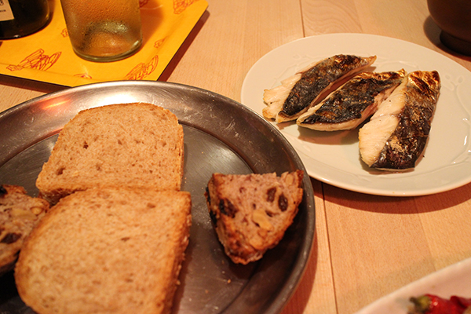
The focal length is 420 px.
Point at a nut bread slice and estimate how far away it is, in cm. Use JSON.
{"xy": [115, 151], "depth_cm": 29.4}
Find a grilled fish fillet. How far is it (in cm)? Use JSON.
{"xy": [309, 85], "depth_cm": 36.0}
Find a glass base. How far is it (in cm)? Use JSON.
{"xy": [109, 56], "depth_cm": 40.5}
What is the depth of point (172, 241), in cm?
24.6
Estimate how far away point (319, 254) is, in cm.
28.1
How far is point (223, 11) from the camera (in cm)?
52.1
